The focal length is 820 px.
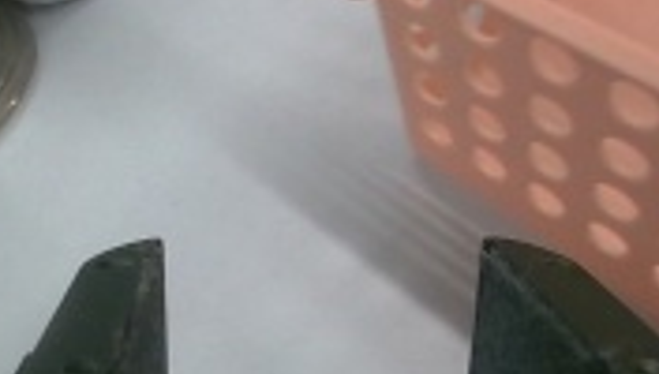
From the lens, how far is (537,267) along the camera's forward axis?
0.305ft

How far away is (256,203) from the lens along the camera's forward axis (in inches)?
8.48

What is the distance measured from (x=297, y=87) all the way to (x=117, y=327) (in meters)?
0.160

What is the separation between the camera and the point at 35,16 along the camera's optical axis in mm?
269

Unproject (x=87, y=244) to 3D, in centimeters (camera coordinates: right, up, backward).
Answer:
(-6.6, -1.6, -21.8)

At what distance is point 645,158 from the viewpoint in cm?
13.7

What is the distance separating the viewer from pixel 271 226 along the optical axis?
211 millimetres

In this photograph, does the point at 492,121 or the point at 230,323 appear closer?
the point at 492,121

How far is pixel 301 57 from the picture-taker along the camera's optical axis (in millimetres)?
239

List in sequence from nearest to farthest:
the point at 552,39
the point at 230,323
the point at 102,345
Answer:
the point at 102,345 < the point at 552,39 < the point at 230,323

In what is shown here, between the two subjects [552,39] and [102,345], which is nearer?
[102,345]

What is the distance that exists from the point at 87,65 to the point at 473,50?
0.474ft

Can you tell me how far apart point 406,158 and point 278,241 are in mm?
39

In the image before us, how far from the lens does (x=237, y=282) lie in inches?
8.03

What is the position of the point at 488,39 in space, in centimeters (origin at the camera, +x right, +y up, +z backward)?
(2.7, 2.5, -14.5)

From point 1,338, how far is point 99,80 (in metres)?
0.086

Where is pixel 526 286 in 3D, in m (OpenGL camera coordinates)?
(0.021, -0.011, -0.089)

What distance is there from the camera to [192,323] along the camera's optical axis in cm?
20.0

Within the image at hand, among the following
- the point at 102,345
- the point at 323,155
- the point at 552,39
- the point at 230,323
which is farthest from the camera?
the point at 323,155

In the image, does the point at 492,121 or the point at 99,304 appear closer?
the point at 99,304

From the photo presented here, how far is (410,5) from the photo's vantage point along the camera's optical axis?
156 millimetres
